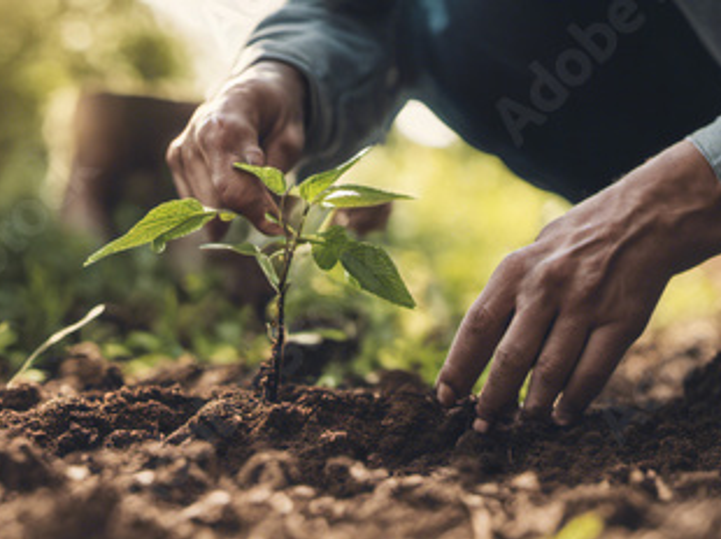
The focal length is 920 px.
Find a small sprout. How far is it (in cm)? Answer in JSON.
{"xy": [284, 247], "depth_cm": 53.5}
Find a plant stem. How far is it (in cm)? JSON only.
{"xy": [280, 310], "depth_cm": 54.0}
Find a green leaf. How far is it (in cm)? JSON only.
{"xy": [159, 226], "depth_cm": 49.5}
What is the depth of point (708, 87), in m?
0.808
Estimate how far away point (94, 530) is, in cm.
36.5
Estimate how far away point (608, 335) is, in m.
0.520
